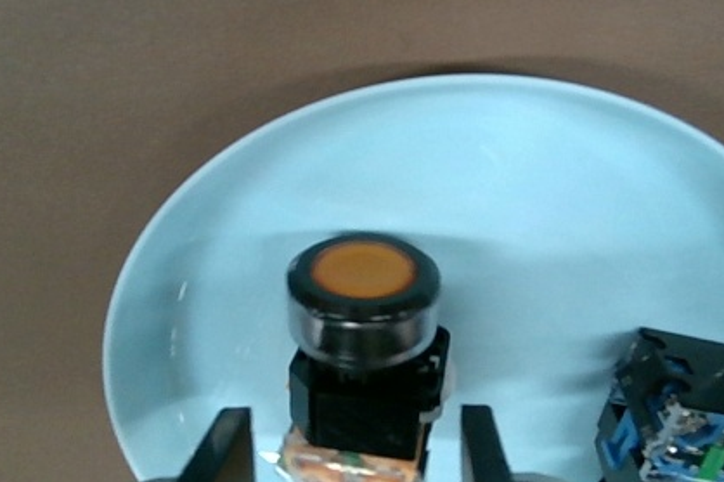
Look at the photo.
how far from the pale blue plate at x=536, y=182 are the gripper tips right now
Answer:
About 0.076m.
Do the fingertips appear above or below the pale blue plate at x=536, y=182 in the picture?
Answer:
Below.
